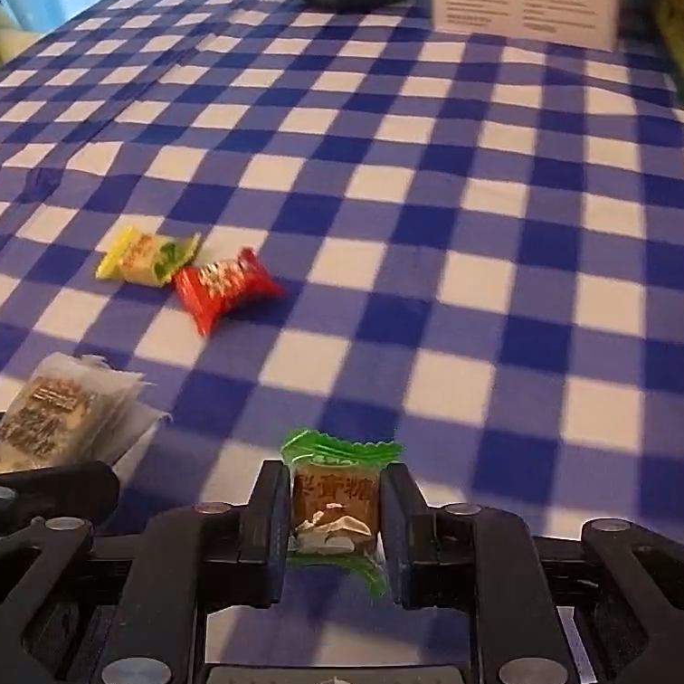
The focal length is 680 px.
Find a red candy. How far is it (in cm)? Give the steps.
Position in the image: (212, 289)
Edge pixels: (185, 307), (263, 266)
Apparent size = √((263 − 185)² + (307 − 266)²) = 88 px
Physical size ≈ 3.6 cm
Depth = focal length × physical size / apparent size = 680 × 3.6 / 88 = 27.8 cm
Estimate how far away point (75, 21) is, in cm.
58.7
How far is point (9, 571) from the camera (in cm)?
7.9
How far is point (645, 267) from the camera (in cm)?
27.4
